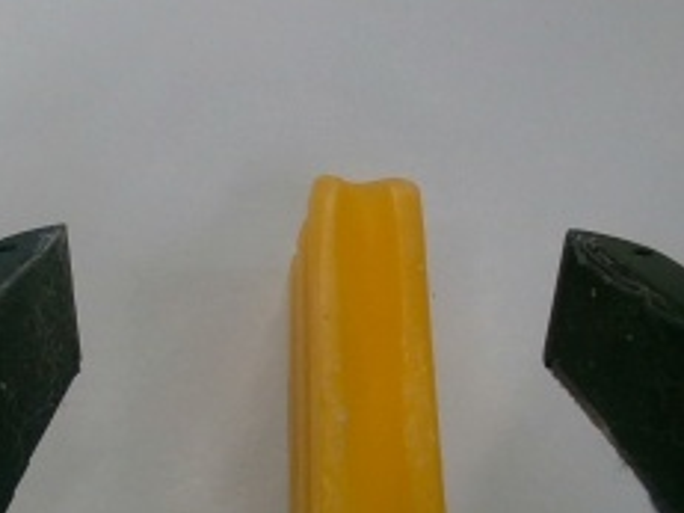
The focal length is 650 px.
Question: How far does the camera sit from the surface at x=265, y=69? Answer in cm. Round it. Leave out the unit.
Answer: 26

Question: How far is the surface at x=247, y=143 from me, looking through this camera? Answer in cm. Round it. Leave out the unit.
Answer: 25

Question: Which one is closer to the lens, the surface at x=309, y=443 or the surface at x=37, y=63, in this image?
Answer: surface at x=309, y=443

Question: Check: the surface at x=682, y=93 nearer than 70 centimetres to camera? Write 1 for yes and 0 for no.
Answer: 1

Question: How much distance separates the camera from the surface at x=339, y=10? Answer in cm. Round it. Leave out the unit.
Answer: 28

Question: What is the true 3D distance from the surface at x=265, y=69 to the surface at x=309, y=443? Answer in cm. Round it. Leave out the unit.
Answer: 16

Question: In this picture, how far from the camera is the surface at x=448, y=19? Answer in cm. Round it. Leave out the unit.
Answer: 29

